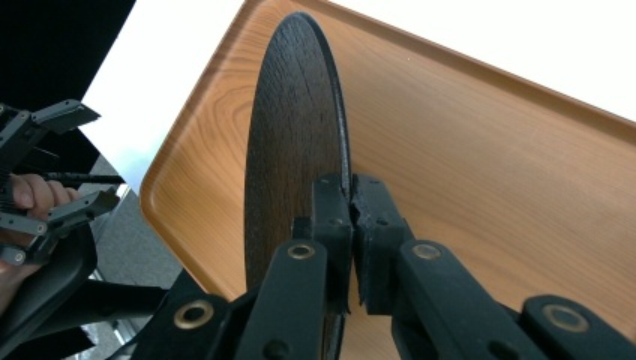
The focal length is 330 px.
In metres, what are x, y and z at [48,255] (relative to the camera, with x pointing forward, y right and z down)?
(0.241, -0.200, 0.057)

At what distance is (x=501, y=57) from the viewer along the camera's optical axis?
21.9cm

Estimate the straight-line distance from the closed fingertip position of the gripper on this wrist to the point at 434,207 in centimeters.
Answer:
12.9

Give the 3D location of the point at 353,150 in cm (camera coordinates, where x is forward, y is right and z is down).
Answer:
(25.2, 2.8, -2.2)

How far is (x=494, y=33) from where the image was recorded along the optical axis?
0.223m

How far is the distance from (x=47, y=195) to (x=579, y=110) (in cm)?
39.8

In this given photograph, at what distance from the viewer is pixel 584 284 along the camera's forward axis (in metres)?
0.180

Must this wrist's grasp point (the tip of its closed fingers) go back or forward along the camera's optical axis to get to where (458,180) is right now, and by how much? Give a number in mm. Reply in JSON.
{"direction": "forward", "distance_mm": 103}

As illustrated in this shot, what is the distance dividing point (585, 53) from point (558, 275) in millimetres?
136

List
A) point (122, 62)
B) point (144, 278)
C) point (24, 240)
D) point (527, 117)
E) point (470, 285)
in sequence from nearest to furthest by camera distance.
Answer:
point (470, 285) < point (527, 117) < point (24, 240) < point (122, 62) < point (144, 278)

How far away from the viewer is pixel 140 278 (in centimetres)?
138.0

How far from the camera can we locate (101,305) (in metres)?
0.475

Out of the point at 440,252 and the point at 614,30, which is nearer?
the point at 440,252

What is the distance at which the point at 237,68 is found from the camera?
31.7 cm

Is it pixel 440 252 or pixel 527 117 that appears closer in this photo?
pixel 440 252

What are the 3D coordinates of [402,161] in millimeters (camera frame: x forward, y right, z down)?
(234, 61, -13)

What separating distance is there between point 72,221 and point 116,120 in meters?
0.201

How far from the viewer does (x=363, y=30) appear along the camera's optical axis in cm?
26.3

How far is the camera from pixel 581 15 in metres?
0.203

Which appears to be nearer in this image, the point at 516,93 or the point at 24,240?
the point at 516,93

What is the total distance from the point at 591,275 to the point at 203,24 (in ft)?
1.288

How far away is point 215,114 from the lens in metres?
0.322

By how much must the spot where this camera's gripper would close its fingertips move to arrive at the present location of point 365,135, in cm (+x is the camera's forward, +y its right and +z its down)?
(13.7, 2.8, -4.0)

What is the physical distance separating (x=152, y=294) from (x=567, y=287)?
57.2 cm

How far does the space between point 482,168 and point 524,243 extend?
5.1cm

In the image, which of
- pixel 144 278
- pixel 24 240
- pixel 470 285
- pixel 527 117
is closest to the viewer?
pixel 470 285

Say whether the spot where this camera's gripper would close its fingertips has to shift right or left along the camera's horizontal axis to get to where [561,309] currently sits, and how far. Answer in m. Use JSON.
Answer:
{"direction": "right", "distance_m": 0.033}
